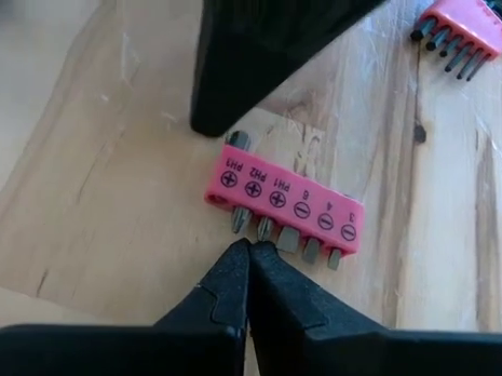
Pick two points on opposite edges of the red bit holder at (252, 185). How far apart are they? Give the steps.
Physical size ≈ 4.6 cm
Edges: (214, 173), (359, 241)
Size in pixels = sqrt((359 - 214)^2 + (241 - 173)^2) = 160 px
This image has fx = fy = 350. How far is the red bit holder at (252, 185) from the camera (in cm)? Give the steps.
Distance from the camera = focal length * physical size / size in pixels = 350 * 4.6 / 160 = 10.1 cm
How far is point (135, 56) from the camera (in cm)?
11.5
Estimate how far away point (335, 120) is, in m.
0.124
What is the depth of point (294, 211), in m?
0.100
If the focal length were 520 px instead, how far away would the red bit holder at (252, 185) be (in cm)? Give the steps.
Distance from the camera = focal length * physical size / size in pixels = 520 * 4.6 / 160 = 14.9 cm
